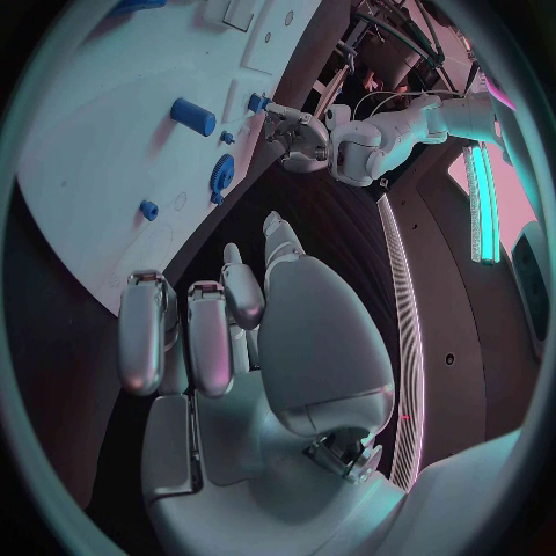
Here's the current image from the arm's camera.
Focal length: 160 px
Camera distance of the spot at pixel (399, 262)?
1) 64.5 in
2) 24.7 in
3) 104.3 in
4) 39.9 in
1

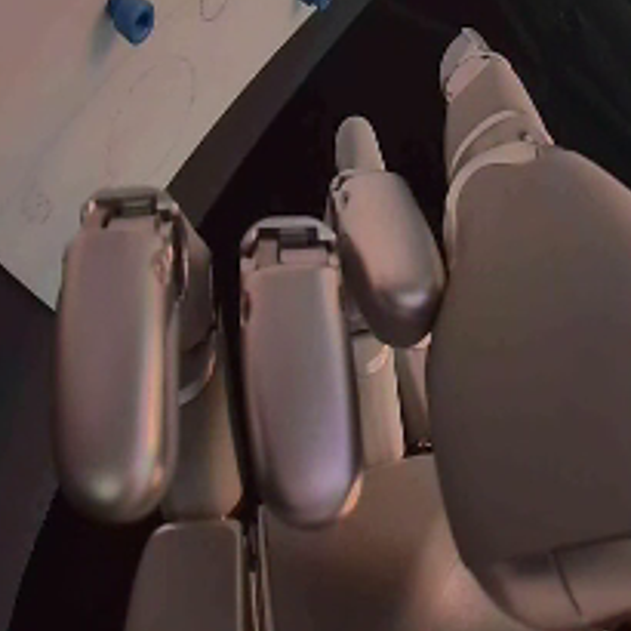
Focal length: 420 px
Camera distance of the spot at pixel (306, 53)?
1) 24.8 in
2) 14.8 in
2

